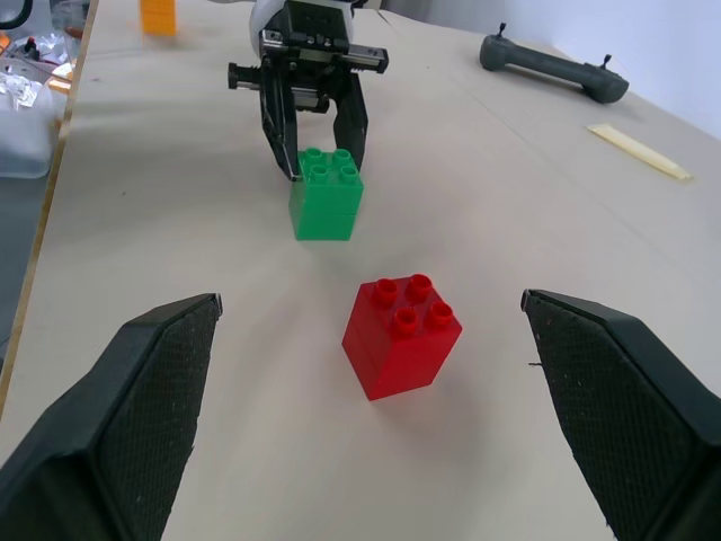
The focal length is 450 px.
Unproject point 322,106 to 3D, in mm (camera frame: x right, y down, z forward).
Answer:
(-22, -113, 309)

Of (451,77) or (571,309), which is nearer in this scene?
(571,309)

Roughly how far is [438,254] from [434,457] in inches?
5.03

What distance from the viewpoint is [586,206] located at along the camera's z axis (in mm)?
364

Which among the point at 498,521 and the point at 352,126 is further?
the point at 352,126

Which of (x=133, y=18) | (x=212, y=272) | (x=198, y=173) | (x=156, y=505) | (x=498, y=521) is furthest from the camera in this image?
(x=133, y=18)

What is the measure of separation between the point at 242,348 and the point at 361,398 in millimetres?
53

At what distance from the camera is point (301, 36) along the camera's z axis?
25.5cm

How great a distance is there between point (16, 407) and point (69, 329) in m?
0.035

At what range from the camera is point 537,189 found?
0.366m

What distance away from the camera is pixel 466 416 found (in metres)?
0.185

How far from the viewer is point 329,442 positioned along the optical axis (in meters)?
0.163

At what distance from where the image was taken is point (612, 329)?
0.074 m

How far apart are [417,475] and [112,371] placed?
128 mm

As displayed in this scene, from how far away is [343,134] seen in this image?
29.5 centimetres

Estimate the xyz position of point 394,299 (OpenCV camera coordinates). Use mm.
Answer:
(15, 12, 171)

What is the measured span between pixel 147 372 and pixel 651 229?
40.3 centimetres

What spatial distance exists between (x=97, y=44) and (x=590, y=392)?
0.461m

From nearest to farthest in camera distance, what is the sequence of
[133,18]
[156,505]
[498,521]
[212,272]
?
1. [156,505]
2. [498,521]
3. [212,272]
4. [133,18]

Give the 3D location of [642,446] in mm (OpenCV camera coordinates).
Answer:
(42, 26, 64)

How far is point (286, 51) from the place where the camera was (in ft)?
0.845

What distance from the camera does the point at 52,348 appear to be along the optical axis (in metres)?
0.168

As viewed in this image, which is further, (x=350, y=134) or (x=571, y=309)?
(x=350, y=134)
